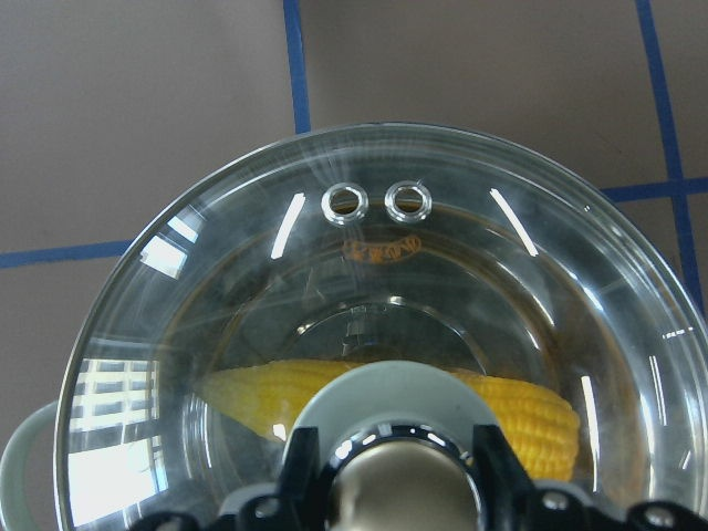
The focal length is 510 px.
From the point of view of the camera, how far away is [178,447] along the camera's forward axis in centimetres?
21.7

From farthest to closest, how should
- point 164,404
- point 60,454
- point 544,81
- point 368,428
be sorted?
point 544,81
point 164,404
point 60,454
point 368,428

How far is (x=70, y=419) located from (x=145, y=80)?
0.244m

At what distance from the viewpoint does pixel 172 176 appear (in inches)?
13.35

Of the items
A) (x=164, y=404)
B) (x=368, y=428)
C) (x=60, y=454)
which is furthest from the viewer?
(x=164, y=404)

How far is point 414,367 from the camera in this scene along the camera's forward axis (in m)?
0.162

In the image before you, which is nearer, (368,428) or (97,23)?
(368,428)

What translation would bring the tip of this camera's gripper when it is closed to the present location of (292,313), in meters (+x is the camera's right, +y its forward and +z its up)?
(-0.042, 0.078, 0.036)

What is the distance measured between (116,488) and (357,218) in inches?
5.63

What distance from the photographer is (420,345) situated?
0.246 m

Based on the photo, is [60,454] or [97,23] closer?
[60,454]

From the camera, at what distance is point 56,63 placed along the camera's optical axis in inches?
13.71

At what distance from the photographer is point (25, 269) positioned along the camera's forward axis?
334mm

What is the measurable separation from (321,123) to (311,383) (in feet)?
0.605

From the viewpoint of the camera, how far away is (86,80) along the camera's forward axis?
347mm

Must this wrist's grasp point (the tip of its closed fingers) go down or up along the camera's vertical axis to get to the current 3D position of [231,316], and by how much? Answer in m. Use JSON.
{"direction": "up", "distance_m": 0.036}

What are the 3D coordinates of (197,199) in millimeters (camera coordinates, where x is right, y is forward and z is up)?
(-65, 203, 25)

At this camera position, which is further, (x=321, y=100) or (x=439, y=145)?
(x=321, y=100)

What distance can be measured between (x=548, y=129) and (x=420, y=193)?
0.170 m

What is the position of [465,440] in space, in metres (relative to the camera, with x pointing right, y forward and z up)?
(0.030, 0.149, -0.052)

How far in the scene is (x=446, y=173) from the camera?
20.9 centimetres

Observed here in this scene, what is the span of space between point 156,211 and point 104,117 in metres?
0.075

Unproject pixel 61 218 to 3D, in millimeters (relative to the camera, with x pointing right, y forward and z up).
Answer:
(-198, 337, 29)

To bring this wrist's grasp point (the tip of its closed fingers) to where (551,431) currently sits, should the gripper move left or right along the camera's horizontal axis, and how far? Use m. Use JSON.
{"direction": "right", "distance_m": 0.073}

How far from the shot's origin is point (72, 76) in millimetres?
347

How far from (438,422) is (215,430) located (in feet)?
0.385

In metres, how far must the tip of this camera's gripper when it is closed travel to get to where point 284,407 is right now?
0.082
